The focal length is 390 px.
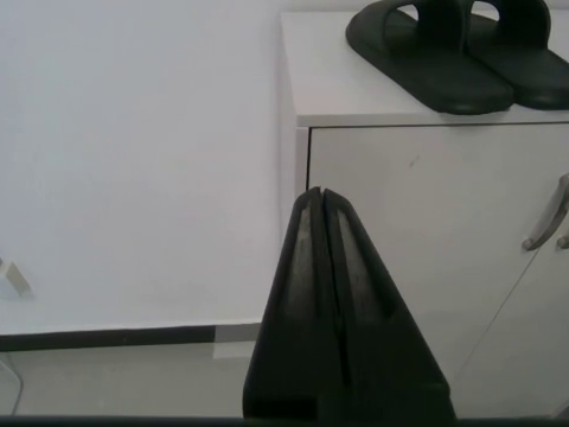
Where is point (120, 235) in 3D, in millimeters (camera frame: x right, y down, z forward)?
(-298, 40, 703)

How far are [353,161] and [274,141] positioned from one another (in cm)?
31.5

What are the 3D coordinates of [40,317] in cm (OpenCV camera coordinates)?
(-52.9, 22.5, 83.9)

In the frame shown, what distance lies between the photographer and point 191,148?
599 millimetres

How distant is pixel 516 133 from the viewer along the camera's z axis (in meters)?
0.296

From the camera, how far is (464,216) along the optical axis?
34.8 cm

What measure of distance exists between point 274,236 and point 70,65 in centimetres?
41.2

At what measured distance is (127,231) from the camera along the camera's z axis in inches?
27.56

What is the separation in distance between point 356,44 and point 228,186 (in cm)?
35.2

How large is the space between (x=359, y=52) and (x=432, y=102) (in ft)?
0.352

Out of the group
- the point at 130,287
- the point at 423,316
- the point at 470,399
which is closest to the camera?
the point at 423,316

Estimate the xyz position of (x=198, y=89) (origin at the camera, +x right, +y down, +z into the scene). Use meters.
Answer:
(-0.120, -0.172, 0.542)

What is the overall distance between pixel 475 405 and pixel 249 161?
568 millimetres

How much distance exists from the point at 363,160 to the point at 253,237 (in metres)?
0.451

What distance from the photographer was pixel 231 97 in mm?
551

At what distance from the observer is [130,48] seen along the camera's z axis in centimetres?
50.4

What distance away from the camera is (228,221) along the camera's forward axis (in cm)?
69.6

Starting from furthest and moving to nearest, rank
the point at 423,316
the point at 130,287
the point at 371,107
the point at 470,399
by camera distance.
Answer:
the point at 130,287, the point at 470,399, the point at 423,316, the point at 371,107

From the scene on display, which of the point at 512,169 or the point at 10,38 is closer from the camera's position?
the point at 512,169

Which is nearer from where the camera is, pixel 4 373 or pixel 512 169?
pixel 512 169

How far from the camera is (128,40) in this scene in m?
0.498

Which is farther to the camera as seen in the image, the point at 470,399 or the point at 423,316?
the point at 470,399

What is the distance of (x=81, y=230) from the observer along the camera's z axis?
692 millimetres
